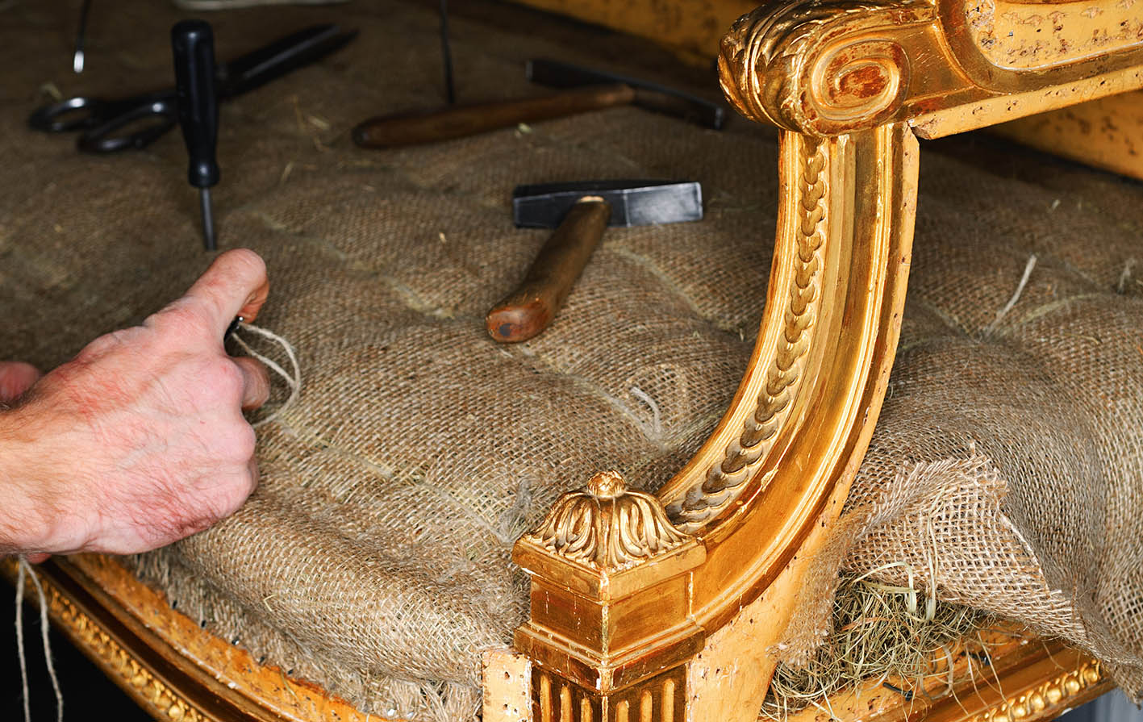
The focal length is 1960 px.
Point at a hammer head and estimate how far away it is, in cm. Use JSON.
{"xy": [643, 90], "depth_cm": 131.5}
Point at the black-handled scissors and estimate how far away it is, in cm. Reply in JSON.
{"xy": [162, 104], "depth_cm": 129.8}
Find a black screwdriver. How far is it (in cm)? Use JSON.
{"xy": [198, 110], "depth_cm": 111.0}
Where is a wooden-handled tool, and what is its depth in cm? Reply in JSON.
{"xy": [539, 110], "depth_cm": 128.3}
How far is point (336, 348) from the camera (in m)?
1.01
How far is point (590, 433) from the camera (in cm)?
94.3
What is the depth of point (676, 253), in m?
1.08
